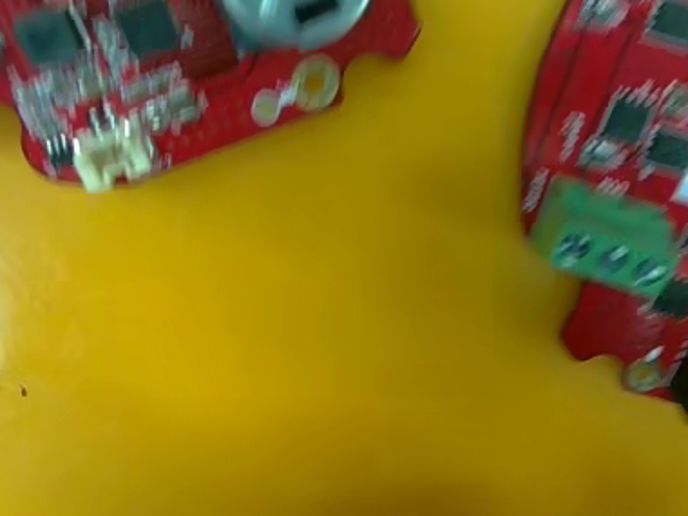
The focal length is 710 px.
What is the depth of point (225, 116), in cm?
9.0
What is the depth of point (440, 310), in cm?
11.3
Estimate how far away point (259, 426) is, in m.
0.122
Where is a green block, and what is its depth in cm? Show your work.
Pixel: (573, 227)
Endpoints: (539, 217), (677, 259)
Apparent span = √((677 − 539)² + (259 − 217)²) = 144 px
Physical span ≈ 1.8 cm
Distance from the camera = focal length × physical span / apparent span = 710 × 1.8 / 144 = 8.9 cm
